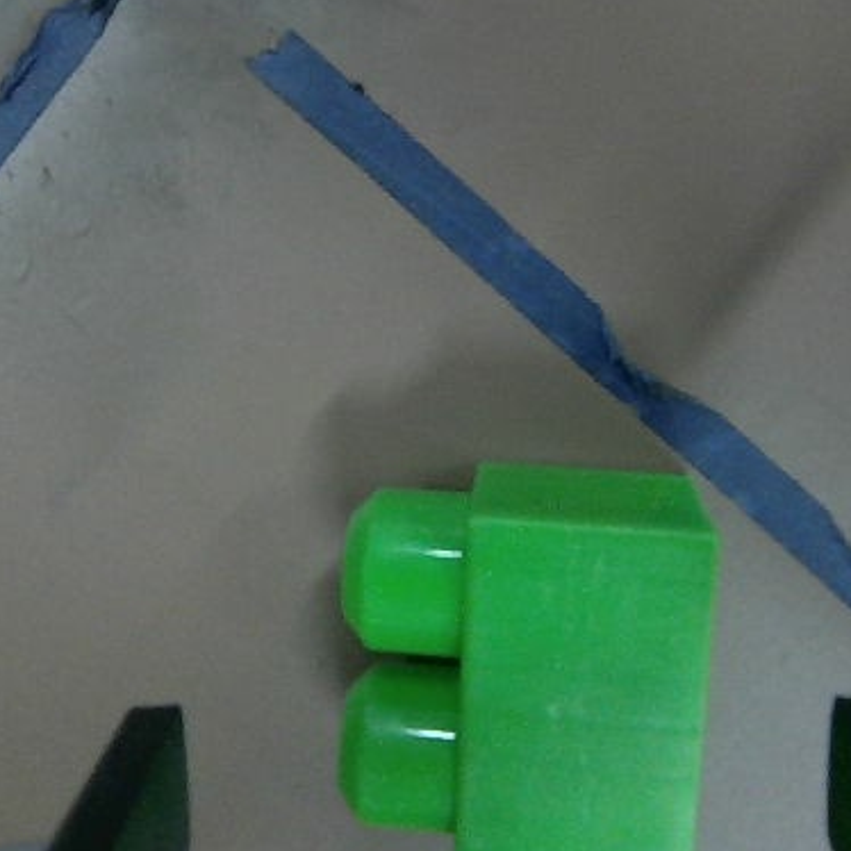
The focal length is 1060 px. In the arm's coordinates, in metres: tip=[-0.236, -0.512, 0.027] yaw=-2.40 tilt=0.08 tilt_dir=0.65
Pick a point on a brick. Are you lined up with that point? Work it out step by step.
Brick: at (556, 701)
Spot straight below the gripper: (501, 718)
Gap right in the image ≈ 0.008 m
Gap up in the image ≈ 0.003 m
Image right, in the arm's axes = (cos(yaw), sin(yaw)) = (cos(-2.40), sin(-2.40)) = (-0.737, -0.675)
Image up, in the arm's axes = (-sin(yaw), cos(yaw)) = (0.675, -0.737)
Move = gap right × image right + gap up × image up = 0.008 × (-0.737, -0.675) + 0.003 × (0.675, -0.737) = (-0.004, -0.008) m
New position = tip + move = (-0.236, -0.512) + (-0.004, -0.008) = (-0.240, -0.520) m
Distance to move = √((-0.004)² + (-0.008)²) = 0.009 m
Lined up (within 0.02 m)? 0.009 < 0.02, so yes
